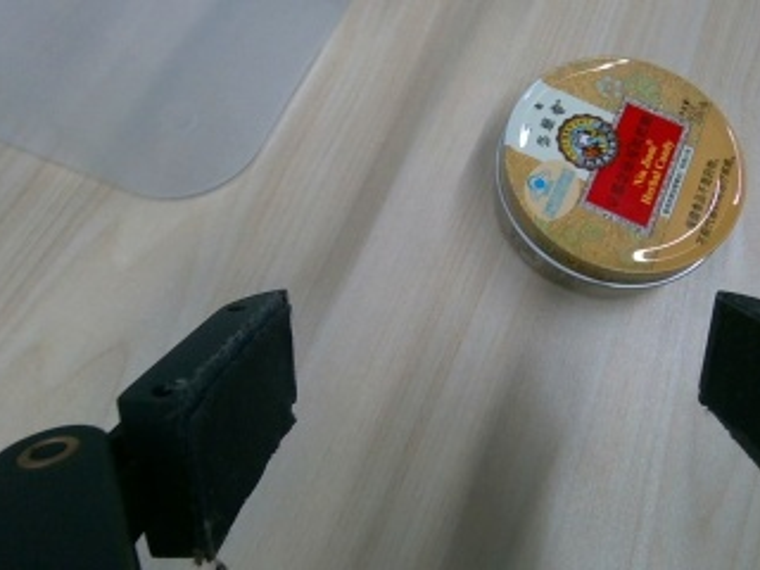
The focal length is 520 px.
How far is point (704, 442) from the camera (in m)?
0.15
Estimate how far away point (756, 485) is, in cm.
14.4
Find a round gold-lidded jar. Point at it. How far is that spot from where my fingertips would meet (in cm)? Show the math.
Where the fingertips would meet: pixel (497, 319), depth ≈ 11.4 cm
Round gold-lidded jar: pixel (618, 153), depth ≈ 14.7 cm
Ahead = object depth - fingertip depth = 14.7 - 11.4 = 3.3 cm
Right of the fingertips ≈ 3.7 cm
Down from the fingertips ≈ -4.5 cm
Distance = √(ahead² + right² + down²) = √(3.3² + 3.7² + (-4.5)²) = 6.7 cm
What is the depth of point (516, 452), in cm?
14.3
